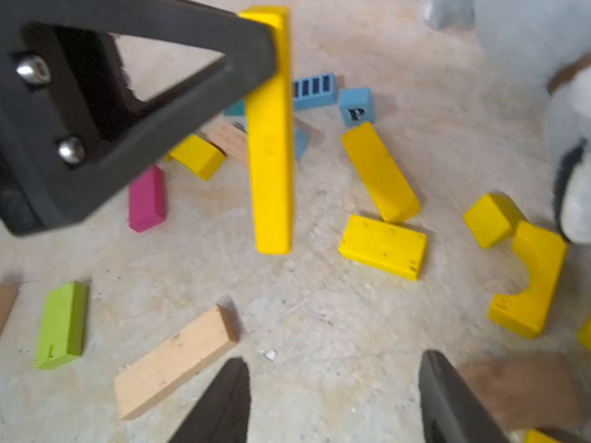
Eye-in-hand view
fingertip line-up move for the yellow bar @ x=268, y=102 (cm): 2.3 to the left and 5.3 up
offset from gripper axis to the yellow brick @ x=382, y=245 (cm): 3.6 to the right and 7.1 down
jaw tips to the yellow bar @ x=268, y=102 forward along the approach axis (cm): 6.3
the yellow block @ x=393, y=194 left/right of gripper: right
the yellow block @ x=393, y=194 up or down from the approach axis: down
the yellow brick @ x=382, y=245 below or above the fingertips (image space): above
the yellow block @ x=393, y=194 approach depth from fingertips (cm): 18.7
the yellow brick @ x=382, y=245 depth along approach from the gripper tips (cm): 15.5
